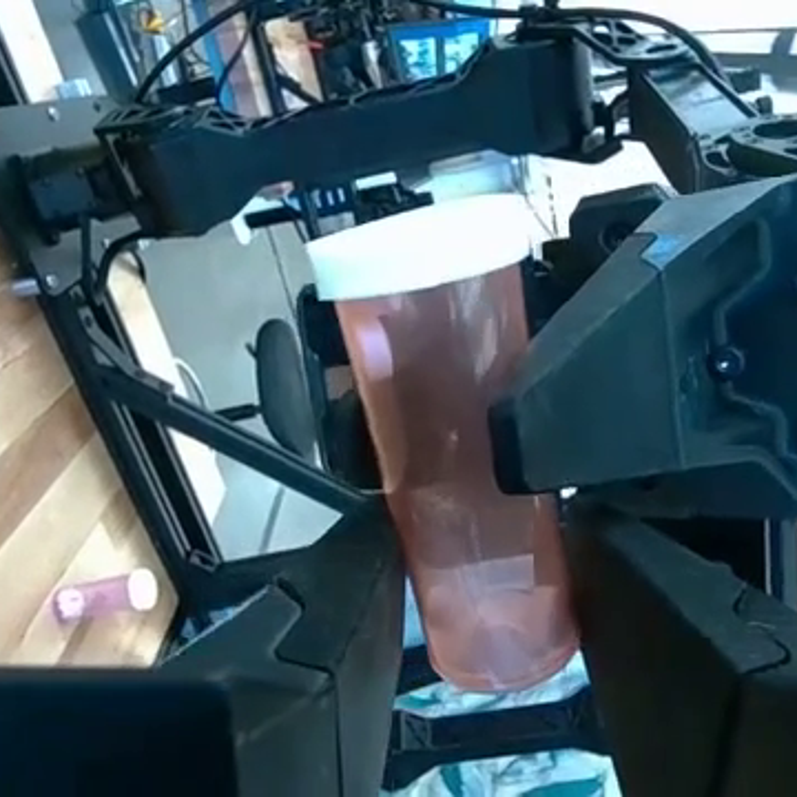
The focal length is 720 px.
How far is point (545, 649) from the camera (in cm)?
9.6
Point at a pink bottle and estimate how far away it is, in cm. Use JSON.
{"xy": [419, 268], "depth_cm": 8.1}
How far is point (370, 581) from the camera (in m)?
0.075
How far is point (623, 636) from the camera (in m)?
0.082
